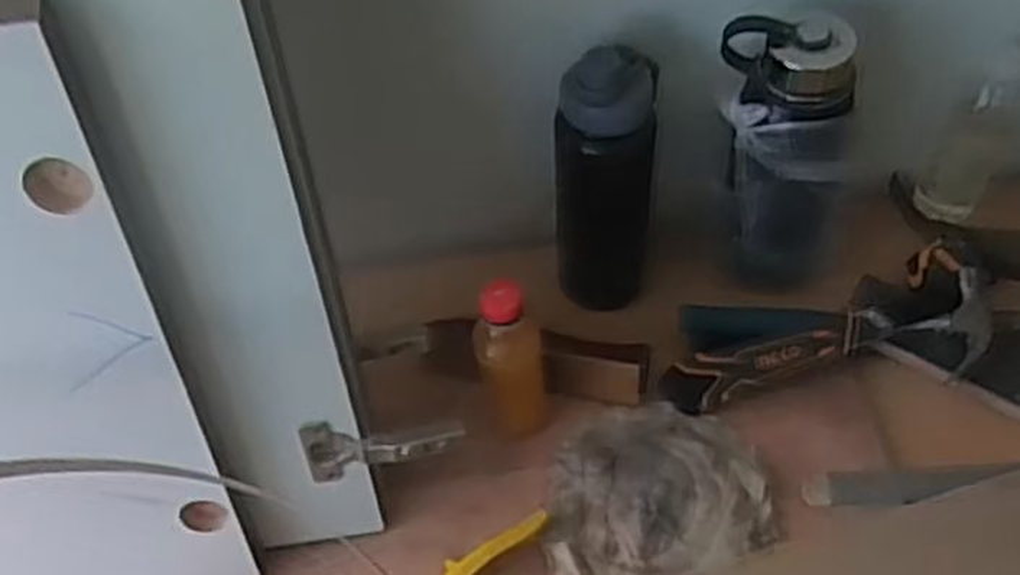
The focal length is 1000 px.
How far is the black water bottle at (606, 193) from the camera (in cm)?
81.8
